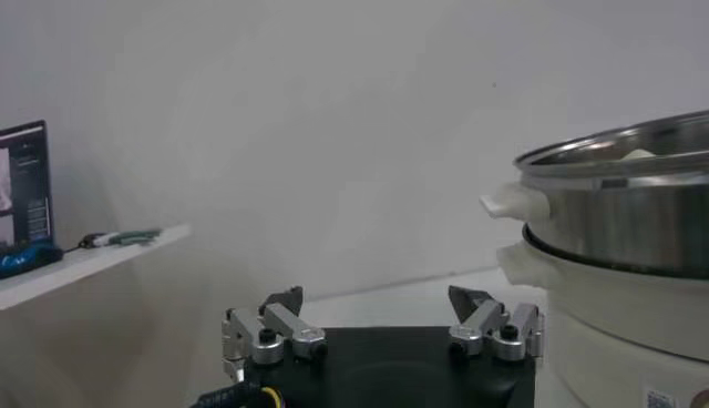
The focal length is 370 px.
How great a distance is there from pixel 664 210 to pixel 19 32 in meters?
1.075

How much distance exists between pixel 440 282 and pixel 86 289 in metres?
0.769

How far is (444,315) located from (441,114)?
13.54 inches

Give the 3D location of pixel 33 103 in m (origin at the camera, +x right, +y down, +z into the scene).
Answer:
(-0.680, -0.217, 0.756)

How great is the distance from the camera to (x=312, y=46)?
0.663m

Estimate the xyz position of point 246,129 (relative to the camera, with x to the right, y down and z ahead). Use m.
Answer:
(-0.216, -0.151, 0.703)

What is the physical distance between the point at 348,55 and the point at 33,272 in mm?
565

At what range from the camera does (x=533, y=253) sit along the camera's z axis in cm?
31.1

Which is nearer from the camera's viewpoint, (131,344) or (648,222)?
(648,222)

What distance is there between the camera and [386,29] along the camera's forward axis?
640mm

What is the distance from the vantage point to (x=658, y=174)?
0.204m

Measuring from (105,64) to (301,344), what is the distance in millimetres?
814

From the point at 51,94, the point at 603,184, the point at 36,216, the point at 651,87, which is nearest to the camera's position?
the point at 603,184

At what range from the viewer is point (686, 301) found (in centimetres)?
20.8

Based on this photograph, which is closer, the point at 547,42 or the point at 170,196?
the point at 547,42

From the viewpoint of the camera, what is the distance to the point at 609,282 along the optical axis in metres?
0.242

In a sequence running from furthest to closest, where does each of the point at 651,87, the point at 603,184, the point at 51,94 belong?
1. the point at 51,94
2. the point at 651,87
3. the point at 603,184

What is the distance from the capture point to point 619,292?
9.39 inches

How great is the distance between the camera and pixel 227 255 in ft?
2.451

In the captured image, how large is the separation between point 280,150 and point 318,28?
23.2 cm

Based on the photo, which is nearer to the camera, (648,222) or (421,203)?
(648,222)

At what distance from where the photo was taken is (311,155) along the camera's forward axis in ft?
2.275

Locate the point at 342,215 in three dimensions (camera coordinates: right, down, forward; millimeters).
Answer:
(-29, 16, 703)
